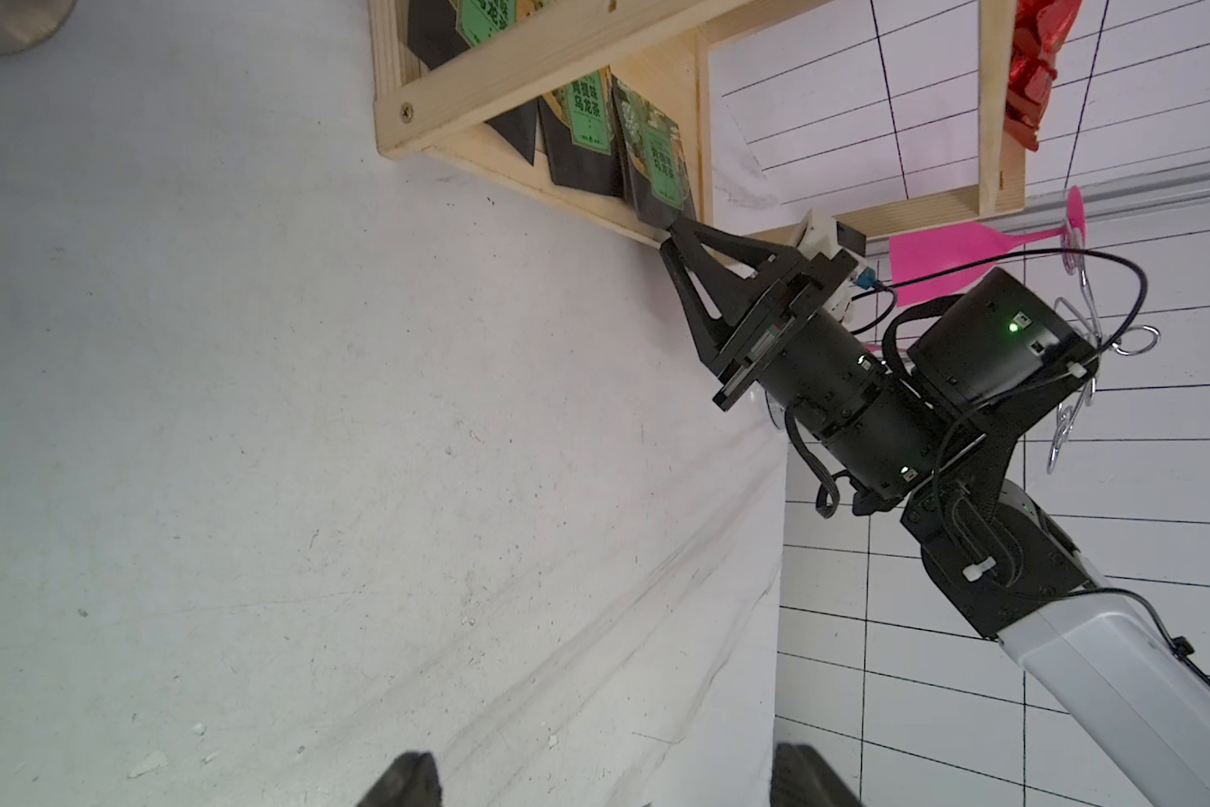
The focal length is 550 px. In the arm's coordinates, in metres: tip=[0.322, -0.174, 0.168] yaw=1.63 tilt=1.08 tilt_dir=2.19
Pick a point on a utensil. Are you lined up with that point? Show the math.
Utensil: at (17, 9)
Where the gripper would land if lowered straight down: (191, 633)
Error right in the picture ≈ -0.042 m
Error up in the picture ≈ 0.156 m
Picture right, in the arm's axes = (cos(yaw), sin(yaw)) = (cos(1.63), sin(1.63)) = (-0.059, 0.998)
Picture up, in the arm's axes = (-sin(yaw), cos(yaw)) = (-0.998, -0.059)
Move = error right * picture right + error up * picture up = -0.042 * (-0.059, 0.998) + 0.156 * (-0.998, -0.059) = (-0.153, -0.051) m
Goal = tip + move = (0.322, -0.174) + (-0.153, -0.051) = (0.169, -0.225) m
Length of the move = sqrt((-0.153)^2 + (-0.051)^2) = 0.161 m
Lined up (within 0.02 m)? 0.161 >= 0.02, so no
